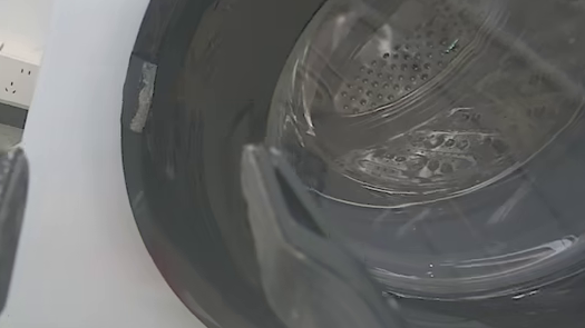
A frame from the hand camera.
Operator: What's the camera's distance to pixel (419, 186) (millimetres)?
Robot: Depth: 508mm.
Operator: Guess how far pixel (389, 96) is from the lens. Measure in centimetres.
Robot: It's 45.4cm away.
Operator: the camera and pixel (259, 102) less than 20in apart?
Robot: yes
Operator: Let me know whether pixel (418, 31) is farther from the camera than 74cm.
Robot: no
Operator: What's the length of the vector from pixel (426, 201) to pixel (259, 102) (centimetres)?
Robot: 20.8cm
